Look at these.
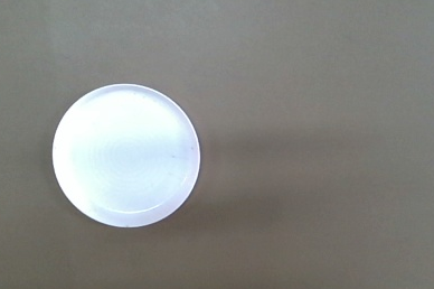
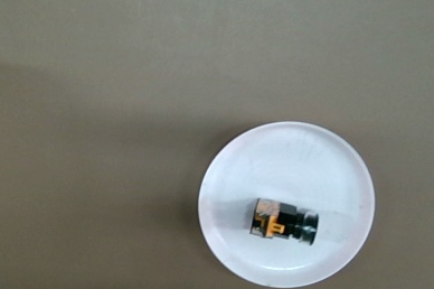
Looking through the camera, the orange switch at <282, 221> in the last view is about 44.4 cm away.
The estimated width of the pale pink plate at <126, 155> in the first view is 18.6 cm.
